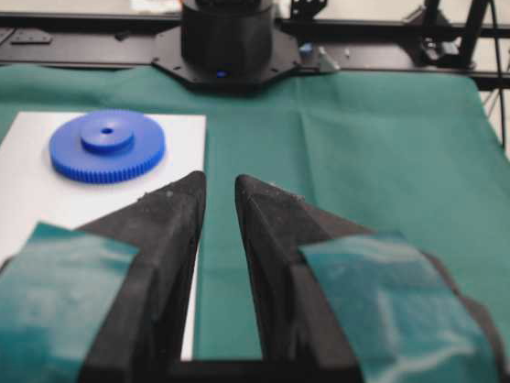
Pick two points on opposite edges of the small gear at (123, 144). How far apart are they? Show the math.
True span ≈ 11.0 cm
Edge pixels: (50, 152), (164, 140)
Span in pixels = sqrt((164 - 50)^2 + (152 - 140)^2) = 115 px
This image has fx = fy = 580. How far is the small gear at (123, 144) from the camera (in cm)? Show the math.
Depth = focal length * true span / span in pixels = 580 * 11.0 / 115 = 55.5 cm
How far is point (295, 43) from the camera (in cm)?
78.7
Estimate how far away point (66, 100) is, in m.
0.67
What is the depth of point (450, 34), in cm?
83.6
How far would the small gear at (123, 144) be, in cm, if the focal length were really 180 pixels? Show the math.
Depth = focal length * true span / span in pixels = 180 * 11.0 / 115 = 17.2 cm
